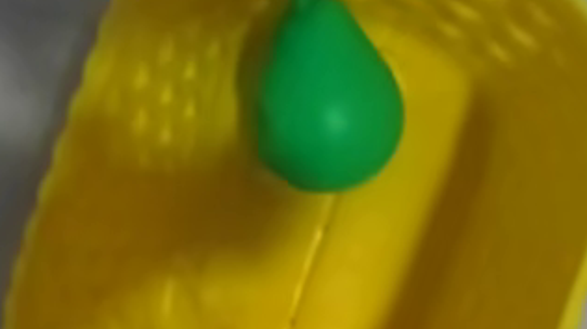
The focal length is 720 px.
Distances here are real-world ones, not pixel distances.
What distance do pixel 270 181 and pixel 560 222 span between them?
0.480 feet

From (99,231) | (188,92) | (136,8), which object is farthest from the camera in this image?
(188,92)

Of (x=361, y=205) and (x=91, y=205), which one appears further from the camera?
(x=361, y=205)

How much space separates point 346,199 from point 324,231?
0.74 inches

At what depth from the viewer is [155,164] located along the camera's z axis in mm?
320

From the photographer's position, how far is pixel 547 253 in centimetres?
25.7

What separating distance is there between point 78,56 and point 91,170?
119 millimetres

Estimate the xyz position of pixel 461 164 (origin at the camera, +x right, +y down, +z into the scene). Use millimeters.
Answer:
(82, -1, 344)

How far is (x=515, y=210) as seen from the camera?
0.969 feet

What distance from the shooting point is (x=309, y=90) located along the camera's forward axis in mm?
267

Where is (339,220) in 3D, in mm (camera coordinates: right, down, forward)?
(22, 27, 347)

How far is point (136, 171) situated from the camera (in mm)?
303

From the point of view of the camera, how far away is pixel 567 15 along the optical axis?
24.7 centimetres

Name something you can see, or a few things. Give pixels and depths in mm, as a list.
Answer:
- yellow basket (537,255): 263 mm
- pear (326,93): 267 mm

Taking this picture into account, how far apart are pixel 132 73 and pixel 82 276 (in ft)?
0.27

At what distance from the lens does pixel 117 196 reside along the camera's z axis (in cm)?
29.3

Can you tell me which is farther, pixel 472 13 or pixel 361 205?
pixel 361 205

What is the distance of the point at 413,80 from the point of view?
0.35 metres
